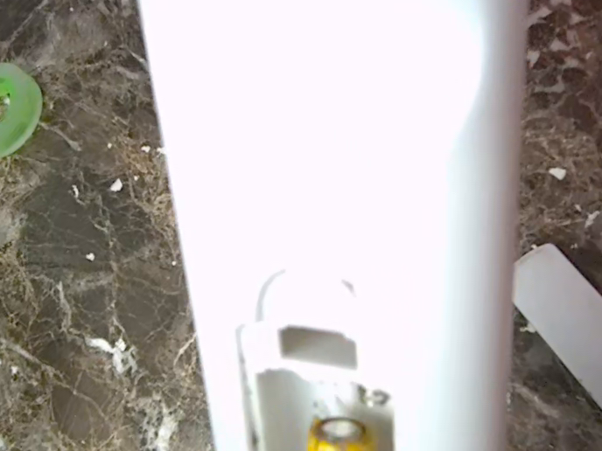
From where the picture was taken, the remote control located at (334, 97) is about 70 mm away.
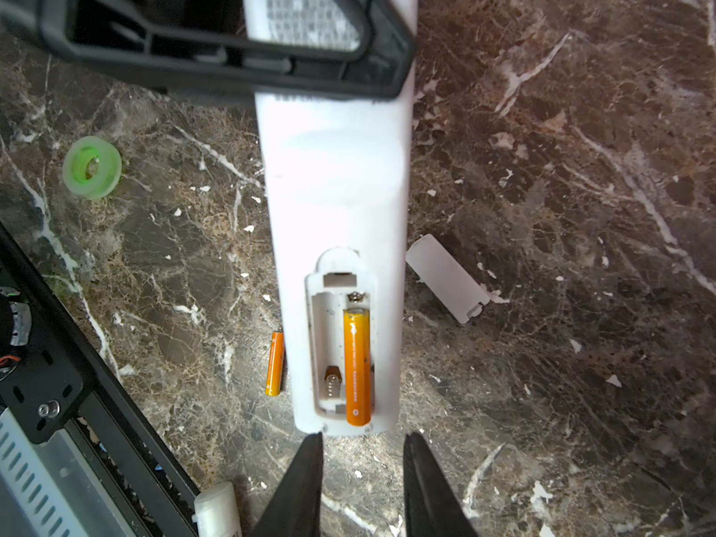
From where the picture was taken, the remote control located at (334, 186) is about 99 mm away.
